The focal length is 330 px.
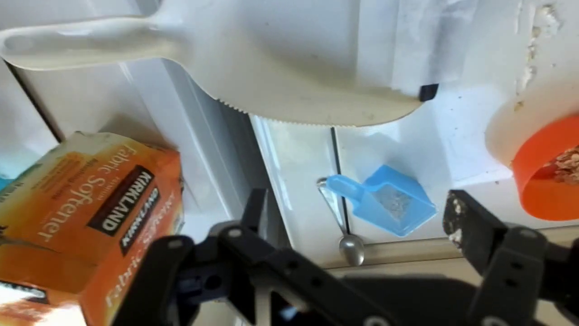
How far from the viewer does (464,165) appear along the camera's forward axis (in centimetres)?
37.7

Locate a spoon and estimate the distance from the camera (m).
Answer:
[352, 249], 0.471 m

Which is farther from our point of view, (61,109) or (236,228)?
(61,109)

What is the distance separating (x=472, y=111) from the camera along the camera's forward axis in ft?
1.084

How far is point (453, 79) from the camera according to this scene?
1.011ft

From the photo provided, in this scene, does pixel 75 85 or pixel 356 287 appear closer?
pixel 356 287

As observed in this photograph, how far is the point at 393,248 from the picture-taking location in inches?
19.29

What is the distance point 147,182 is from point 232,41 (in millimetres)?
158

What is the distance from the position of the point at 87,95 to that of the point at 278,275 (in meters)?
0.341

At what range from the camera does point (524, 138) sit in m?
0.348

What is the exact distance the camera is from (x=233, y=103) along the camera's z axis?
0.870ft

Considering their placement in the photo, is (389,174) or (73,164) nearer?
(73,164)

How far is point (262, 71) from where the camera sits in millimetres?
296

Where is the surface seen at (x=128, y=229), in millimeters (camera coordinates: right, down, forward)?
(-142, 57, 290)

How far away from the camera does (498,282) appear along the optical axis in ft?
0.276

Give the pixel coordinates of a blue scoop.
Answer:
[391, 201]

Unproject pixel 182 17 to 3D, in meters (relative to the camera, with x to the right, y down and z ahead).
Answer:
(-0.075, -0.102, 0.230)

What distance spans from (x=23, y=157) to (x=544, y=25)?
553 millimetres

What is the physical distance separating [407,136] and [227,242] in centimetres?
29.0
